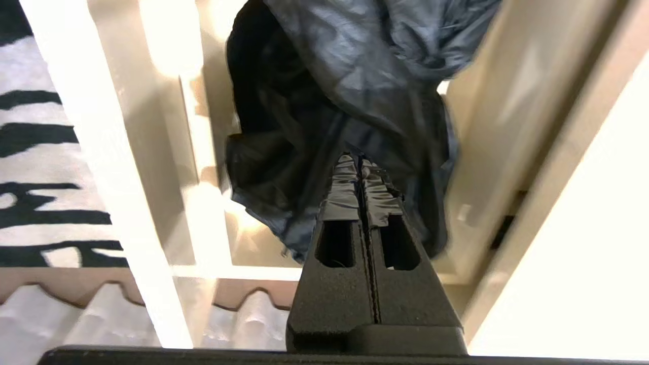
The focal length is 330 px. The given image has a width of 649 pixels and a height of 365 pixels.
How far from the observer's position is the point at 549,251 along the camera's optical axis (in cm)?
15.7

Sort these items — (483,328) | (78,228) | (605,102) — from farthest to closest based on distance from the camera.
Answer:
(78,228), (483,328), (605,102)

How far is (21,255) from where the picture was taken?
689 mm

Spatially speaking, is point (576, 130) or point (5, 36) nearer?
point (576, 130)

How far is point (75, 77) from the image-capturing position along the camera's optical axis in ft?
0.386

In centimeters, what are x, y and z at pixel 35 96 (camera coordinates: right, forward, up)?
(-45.4, 50.0, 13.7)

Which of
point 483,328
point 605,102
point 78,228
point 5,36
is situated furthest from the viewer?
point 78,228

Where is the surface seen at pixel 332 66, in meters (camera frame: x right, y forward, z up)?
(0.003, 0.150, 0.054)

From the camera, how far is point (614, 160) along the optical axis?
128mm

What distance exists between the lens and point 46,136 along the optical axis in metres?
0.538

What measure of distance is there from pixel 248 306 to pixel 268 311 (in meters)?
0.046

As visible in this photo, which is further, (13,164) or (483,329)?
(13,164)

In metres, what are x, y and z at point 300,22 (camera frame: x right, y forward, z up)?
(-0.011, 0.145, 0.072)

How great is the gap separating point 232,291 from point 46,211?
1.301 ft

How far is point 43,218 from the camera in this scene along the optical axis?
0.635 meters

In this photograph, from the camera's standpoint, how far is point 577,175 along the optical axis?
13.1 cm

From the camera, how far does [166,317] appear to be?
20.2 centimetres

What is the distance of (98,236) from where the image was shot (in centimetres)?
67.5

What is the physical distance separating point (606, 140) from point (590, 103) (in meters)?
0.015

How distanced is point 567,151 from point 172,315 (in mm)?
229

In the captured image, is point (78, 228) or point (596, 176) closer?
point (596, 176)

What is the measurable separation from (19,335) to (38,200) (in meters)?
0.322

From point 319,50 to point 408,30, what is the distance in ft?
0.137
